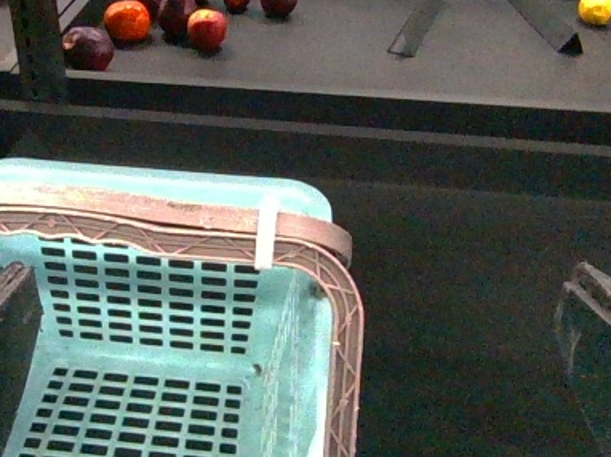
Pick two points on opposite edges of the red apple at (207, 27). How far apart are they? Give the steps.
Real size ≈ 8.2 cm
Endpoints: (207, 8), (207, 51)
Size in the image = 51 - 8 = 43 px
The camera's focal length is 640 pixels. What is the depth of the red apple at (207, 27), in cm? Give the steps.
Distance = focal length × real size / size in the image = 640 × 8.2 / 43 = 122.0 cm
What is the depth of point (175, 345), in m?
0.579
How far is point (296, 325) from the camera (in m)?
0.433
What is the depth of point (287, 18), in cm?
139.6
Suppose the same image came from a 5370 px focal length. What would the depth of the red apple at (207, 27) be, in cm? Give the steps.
Distance = focal length × real size / size in the image = 5370 × 8.2 / 43 = 1024.0 cm
